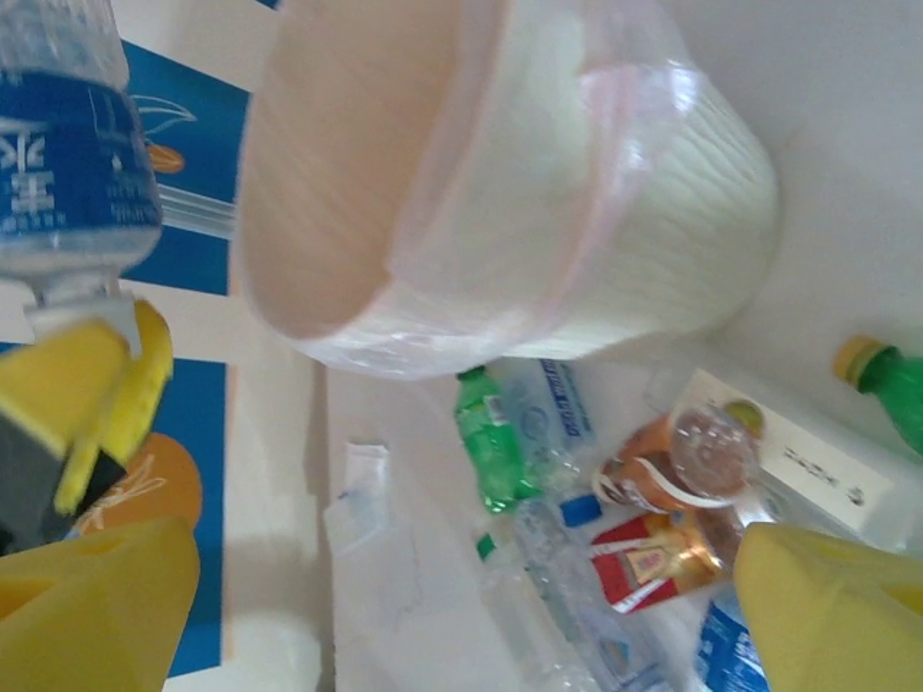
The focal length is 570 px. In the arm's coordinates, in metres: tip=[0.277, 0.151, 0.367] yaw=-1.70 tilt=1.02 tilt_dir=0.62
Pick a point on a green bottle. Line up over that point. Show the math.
Green bottle: pixel (870, 366)
Where the gripper would land: (899, 495)
Gap right in the image: about -0.008 m
Gap up in the image: about 0.071 m
Image right, in the arm's axes = (cos(yaw), sin(yaw)) = (cos(-1.70), sin(-1.70)) = (-0.129, -0.992)
Image up, in the arm's axes = (-sin(yaw), cos(yaw)) = (0.992, -0.129)
Move = gap right * image right + gap up * image up = -0.008 * (-0.129, -0.992) + 0.071 * (0.992, -0.129) = (0.071, -0.001) m
Target = tip + move = (0.277, 0.151) + (0.071, -0.001) = (0.348, 0.150) m
Distance to move = sqrt(0.071^2 + (-0.001)^2) = 0.071 m
Already lined up (within 0.02 m)? 0.071 >= 0.02, so no
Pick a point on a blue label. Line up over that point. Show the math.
Blue label: pixel (75, 162)
Where the gripper would land: (899, 495)
Gap right in the image: about -0.118 m
Gap up in the image: about 0.103 m
Image right, in the arm's axes = (cos(yaw), sin(yaw)) = (cos(-1.70), sin(-1.70)) = (-0.129, -0.992)
Image up, in the arm's axes = (-sin(yaw), cos(yaw)) = (0.992, -0.129)
Move = gap right * image right + gap up * image up = -0.118 * (-0.129, -0.992) + 0.103 * (0.992, -0.129) = (0.117, 0.104) m
Target = tip + move = (0.277, 0.151) + (0.117, 0.104) = (0.394, 0.255) m
Distance to move = sqrt(0.117^2 + 0.104^2) = 0.157 m
Already lined up (within 0.02 m)? 0.157 >= 0.02, so no
